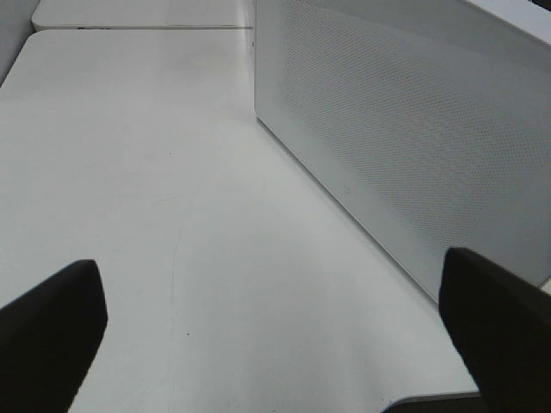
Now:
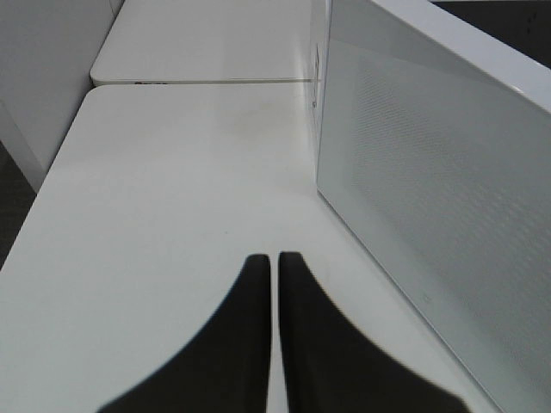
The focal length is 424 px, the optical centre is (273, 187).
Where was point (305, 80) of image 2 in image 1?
[246, 27]
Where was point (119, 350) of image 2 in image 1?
[67, 254]
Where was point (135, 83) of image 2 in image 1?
[78, 28]
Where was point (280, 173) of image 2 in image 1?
[221, 106]
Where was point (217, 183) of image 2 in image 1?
[161, 115]
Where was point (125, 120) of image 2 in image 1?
[67, 61]
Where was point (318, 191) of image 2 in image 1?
[257, 117]
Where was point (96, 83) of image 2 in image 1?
[37, 28]
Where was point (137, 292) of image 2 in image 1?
[83, 207]
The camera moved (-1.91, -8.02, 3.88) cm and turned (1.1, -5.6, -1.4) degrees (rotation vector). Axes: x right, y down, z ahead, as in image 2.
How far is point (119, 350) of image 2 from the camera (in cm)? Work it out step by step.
Match in image 1: (67, 254)
Lens distortion: small
Corrected for the turn = (67, 254) rotated by (-1.1, 5.6, 1.4) degrees = (114, 255)
Shift in y = 255 - 350 = -95 px
Pixels from centre = 255 - 187 = 68 px
Depth = (focal length * move down - pixels from centre * move ahead) / shift = (424 * (-8.02) - 68 * 3.88) / (-95) = (-3400.48 - 263.84) / (-95) = -3664.32 / (-95) = 38.6 cm
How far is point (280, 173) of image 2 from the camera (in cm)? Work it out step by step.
Match in image 1: (221, 106)
Lens distortion: small
Corrected for the turn = (221, 106) rotated by (-1.1, 5.6, 1.4) degrees = (265, 114)
Shift in y = 114 - 173 = -59 px
Pixels from centre = 114 - 187 = -73 px
Depth = (focal length * move down - pixels from centre * move ahead) / shift = (424 * (-8.02) - (-73) * 3.88) / (-59) = (-3400.48 - (-283.24)) / (-59) = -3117.24 / (-59) = 52.8 cm
